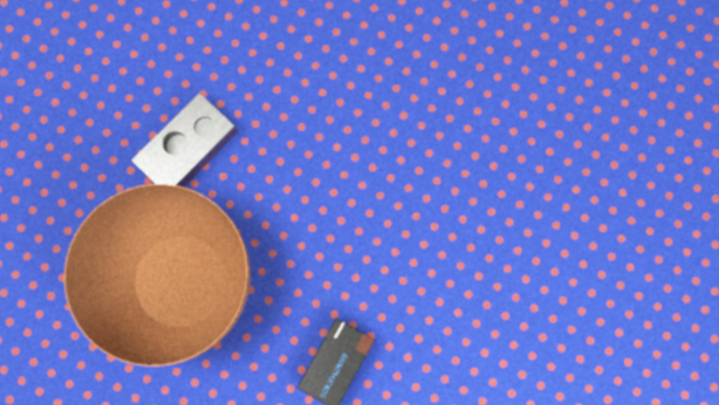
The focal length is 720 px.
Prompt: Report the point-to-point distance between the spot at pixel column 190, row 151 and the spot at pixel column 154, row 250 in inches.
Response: 3.5 in

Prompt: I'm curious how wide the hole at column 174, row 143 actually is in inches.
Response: 0.8 in

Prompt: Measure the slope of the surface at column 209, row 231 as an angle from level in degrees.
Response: 51 deg

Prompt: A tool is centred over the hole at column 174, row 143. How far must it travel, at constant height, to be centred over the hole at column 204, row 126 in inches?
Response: 1.1 in

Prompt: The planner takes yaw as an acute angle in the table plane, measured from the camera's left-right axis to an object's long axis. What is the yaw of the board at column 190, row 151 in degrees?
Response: 47 deg

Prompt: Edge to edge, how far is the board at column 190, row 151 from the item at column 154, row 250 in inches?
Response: 0.7 in

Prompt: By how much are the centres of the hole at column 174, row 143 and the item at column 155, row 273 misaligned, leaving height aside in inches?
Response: 4.5 in

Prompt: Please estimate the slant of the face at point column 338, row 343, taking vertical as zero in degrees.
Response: 90 deg

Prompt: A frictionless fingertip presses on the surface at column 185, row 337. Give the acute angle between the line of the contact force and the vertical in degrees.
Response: 50 deg

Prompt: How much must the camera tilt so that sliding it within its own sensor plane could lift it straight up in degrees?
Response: 79 deg

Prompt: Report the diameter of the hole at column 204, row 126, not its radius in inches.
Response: 0.7 in

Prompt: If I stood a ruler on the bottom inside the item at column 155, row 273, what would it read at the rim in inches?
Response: 2.7 in

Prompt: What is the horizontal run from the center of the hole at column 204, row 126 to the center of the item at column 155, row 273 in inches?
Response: 5.1 in

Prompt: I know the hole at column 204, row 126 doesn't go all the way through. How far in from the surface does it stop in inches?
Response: 0.2 in

